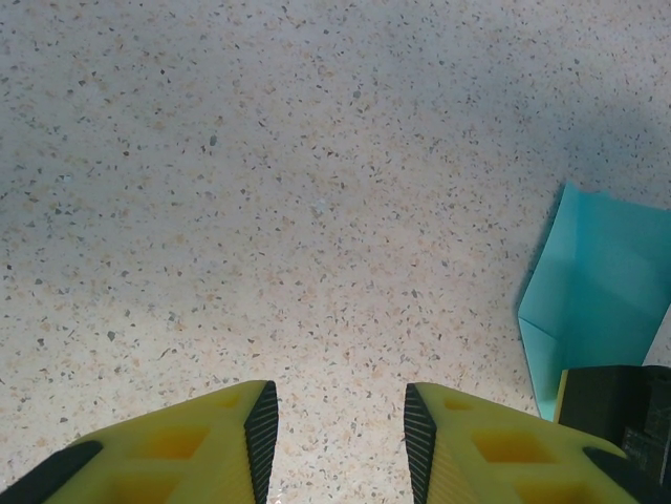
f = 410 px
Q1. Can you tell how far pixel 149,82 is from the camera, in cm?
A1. 20.1

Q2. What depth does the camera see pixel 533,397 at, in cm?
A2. 25.1

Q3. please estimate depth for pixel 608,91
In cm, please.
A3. 29.2

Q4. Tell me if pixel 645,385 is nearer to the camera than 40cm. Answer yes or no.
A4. Yes.

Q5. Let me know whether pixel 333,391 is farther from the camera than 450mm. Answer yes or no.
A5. No.

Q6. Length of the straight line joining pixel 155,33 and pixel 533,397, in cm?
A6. 29.6

